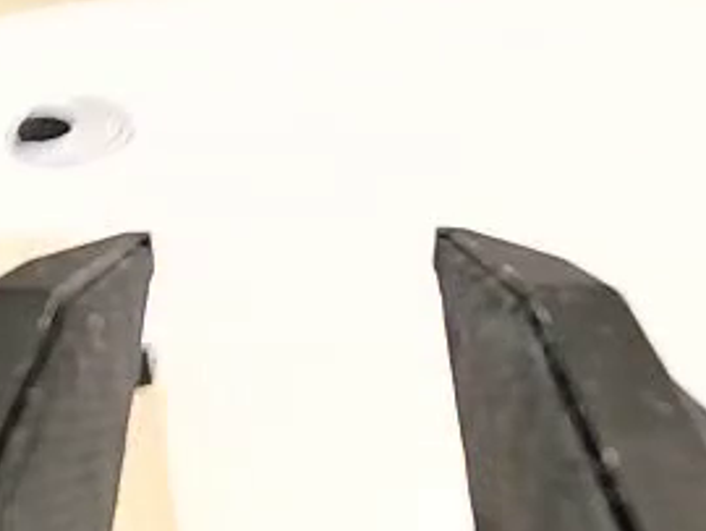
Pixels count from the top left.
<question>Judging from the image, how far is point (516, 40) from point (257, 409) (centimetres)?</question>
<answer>25.6 centimetres</answer>
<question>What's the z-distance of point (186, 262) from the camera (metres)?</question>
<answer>0.289 metres</answer>
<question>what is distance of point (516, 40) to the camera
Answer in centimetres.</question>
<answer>41.0 centimetres</answer>
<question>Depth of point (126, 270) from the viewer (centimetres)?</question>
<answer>8.8 centimetres</answer>
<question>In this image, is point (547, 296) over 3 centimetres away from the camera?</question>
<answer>Yep</answer>
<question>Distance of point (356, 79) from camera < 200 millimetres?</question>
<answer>Nope</answer>
